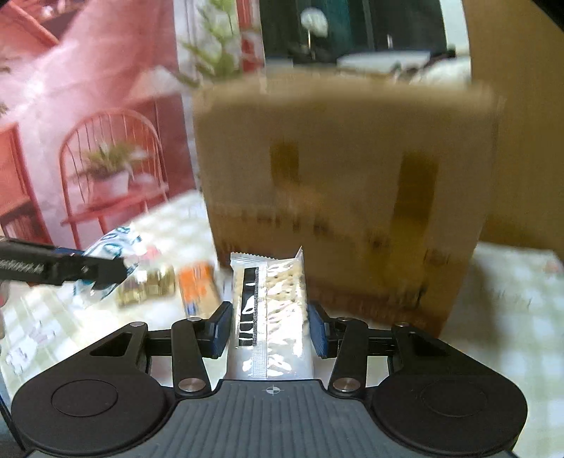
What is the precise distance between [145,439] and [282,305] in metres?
0.098

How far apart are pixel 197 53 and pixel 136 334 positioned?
1.070 m

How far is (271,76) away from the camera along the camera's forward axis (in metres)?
0.206

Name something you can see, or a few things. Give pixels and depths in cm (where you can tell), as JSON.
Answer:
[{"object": "chair", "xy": [106, 159], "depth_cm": 76.9}, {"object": "orange pack", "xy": [197, 289]}, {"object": "brown cardboard box", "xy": [345, 190]}, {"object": "blue-logo packet", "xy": [109, 247]}]

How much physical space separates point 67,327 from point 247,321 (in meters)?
0.341

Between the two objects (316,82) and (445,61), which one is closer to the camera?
(316,82)

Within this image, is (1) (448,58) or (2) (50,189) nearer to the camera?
(1) (448,58)

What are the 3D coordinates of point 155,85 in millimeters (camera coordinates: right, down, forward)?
(-425, -584, 759)

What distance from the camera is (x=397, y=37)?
0.958 metres

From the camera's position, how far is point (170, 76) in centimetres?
77.4

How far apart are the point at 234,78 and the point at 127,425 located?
1.140 meters

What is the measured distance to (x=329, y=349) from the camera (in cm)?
9.3

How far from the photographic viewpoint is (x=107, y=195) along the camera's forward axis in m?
0.825

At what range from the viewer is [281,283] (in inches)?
5.54

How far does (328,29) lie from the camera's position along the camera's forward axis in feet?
4.044

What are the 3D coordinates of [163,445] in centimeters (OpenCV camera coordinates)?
(-2.1, 3.8, 3.6)

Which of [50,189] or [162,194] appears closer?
[50,189]

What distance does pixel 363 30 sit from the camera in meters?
1.085
